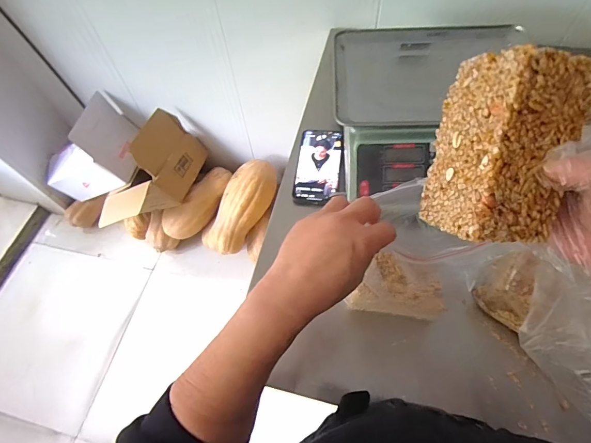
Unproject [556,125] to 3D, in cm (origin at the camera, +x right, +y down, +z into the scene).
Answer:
(16.0, -5.9, 21.4)

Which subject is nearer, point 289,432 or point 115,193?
point 289,432

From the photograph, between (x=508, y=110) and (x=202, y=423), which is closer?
(x=508, y=110)

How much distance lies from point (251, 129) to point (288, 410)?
980 mm

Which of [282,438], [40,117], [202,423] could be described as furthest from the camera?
[40,117]

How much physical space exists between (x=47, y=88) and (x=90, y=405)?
1.15 m

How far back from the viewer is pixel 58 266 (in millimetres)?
1422

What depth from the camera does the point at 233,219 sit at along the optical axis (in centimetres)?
122.2

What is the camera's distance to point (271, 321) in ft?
0.81

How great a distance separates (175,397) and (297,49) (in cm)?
87.0

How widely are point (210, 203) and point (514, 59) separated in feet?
3.87

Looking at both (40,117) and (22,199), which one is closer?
(40,117)

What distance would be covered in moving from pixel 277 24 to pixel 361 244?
2.679 ft

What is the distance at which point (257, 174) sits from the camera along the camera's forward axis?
1246 mm

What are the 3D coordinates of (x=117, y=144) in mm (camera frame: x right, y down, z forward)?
(-658, -285, 1282)

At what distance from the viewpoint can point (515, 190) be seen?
220 mm

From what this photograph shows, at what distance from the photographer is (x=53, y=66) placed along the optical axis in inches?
45.02

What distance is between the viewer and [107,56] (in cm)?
108.6

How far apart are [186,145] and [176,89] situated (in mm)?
190

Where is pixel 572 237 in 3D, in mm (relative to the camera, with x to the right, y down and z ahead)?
(191, 11, 240)

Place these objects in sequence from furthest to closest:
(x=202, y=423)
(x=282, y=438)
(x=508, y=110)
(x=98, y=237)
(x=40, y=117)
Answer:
(x=98, y=237) > (x=40, y=117) > (x=282, y=438) > (x=202, y=423) > (x=508, y=110)

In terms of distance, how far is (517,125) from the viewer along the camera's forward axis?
0.21 m

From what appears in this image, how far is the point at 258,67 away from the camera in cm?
97.2
